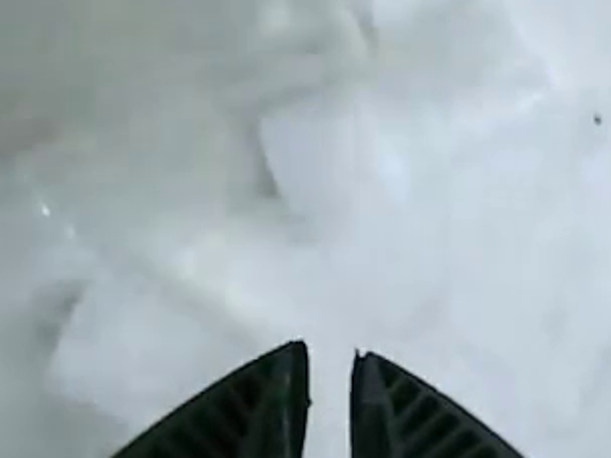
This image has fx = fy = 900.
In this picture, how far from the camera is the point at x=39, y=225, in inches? Around 6.8 inches
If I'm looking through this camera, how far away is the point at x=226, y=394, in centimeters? Around 12.4 centimeters
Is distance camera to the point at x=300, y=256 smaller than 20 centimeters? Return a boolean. True
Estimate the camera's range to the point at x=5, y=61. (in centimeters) Around 16.1 centimeters
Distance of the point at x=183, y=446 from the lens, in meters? Around 0.112 meters
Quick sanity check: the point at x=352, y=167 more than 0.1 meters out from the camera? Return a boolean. True
